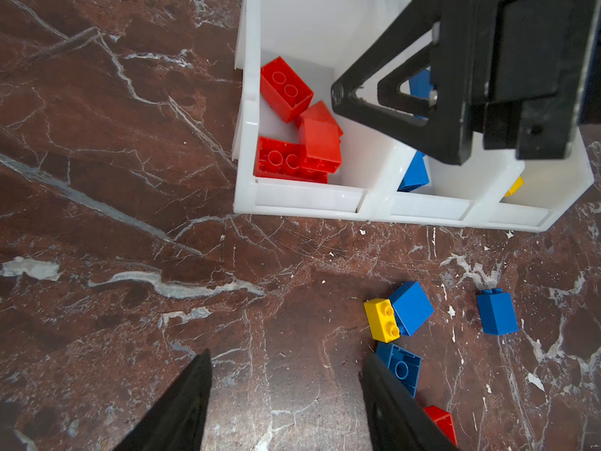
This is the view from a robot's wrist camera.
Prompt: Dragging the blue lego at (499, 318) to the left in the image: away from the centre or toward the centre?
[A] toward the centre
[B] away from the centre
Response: [A]

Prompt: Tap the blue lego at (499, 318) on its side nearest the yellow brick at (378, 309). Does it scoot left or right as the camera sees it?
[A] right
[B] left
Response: [A]

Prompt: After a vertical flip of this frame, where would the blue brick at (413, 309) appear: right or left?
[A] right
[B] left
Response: [A]

